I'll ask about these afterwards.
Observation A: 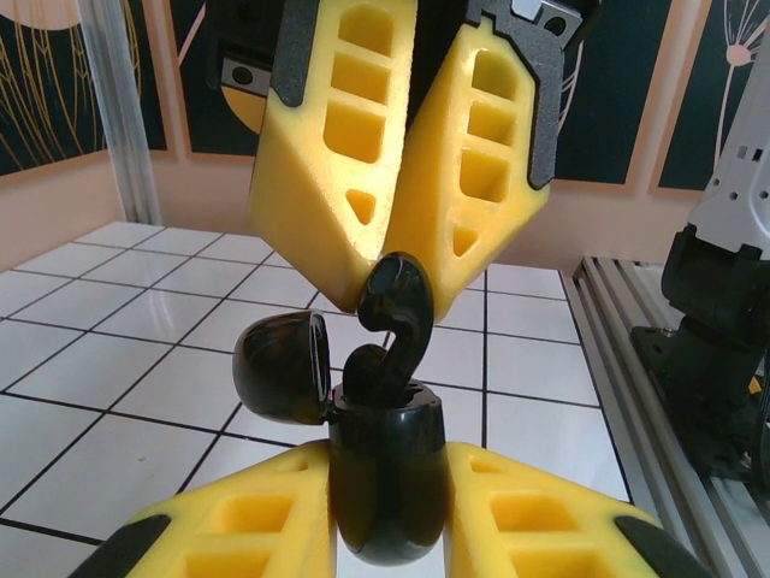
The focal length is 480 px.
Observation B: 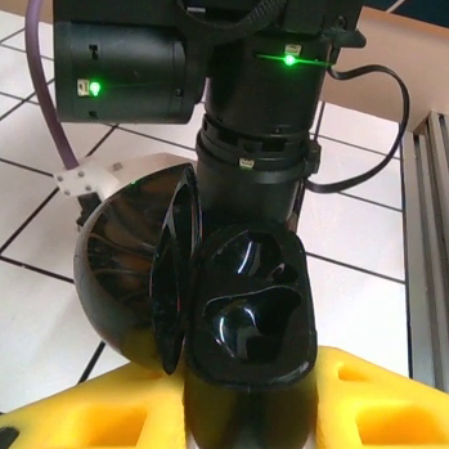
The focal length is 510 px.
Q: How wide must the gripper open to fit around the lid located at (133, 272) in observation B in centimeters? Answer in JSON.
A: {"answer_cm": 1.9}
